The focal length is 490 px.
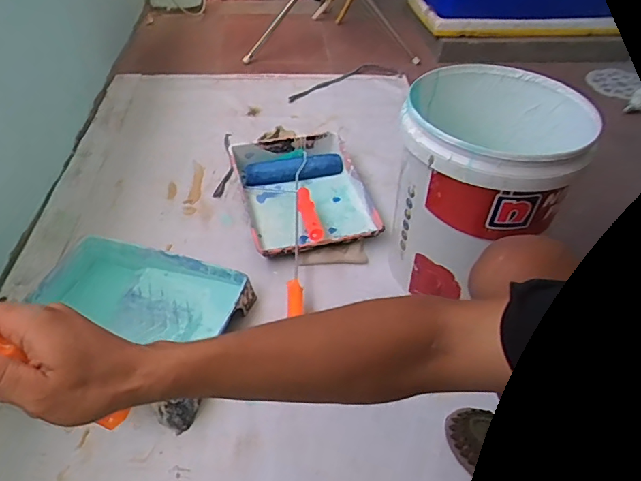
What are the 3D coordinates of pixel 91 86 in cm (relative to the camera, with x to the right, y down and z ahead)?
(-62.9, -42.4, 135.2)

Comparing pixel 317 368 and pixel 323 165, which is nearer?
pixel 317 368

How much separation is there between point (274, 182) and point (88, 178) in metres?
0.428

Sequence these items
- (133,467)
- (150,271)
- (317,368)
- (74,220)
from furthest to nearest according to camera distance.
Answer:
1. (74,220)
2. (150,271)
3. (133,467)
4. (317,368)

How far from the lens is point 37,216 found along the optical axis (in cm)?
104.4

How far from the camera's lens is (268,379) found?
1.198 ft

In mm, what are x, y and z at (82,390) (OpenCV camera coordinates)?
(-151, 95, 312)

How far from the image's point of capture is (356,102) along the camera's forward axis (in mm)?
1433

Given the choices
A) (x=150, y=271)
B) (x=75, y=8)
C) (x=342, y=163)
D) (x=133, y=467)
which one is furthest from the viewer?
(x=75, y=8)

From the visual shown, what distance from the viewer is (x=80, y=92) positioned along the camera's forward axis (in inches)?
51.37

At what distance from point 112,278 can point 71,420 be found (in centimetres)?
63.4

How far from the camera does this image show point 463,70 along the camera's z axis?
33.44 inches

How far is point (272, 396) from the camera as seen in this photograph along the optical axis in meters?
0.375

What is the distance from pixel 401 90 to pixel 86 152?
87.6 centimetres

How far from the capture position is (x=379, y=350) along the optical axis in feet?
1.235

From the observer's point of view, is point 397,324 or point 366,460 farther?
point 366,460

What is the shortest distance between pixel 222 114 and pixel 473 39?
828 millimetres

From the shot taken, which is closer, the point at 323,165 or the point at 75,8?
the point at 323,165

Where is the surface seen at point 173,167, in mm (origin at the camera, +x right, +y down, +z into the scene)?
(-351, -175, 1172)

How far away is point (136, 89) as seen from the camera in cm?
141.7

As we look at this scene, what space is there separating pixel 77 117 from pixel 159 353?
1123 millimetres

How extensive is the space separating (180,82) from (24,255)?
0.723m

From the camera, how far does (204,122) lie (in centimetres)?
129.5
